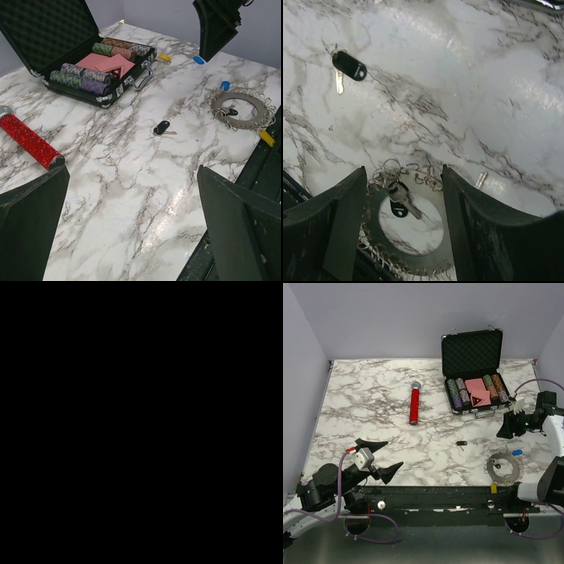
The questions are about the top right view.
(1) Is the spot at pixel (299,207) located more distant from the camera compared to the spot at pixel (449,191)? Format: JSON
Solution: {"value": false}
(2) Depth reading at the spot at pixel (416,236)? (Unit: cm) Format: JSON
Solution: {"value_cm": 28.2}
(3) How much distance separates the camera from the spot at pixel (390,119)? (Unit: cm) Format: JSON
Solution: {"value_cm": 26.6}
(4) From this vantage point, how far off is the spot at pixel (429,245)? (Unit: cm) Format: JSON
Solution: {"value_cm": 27.9}
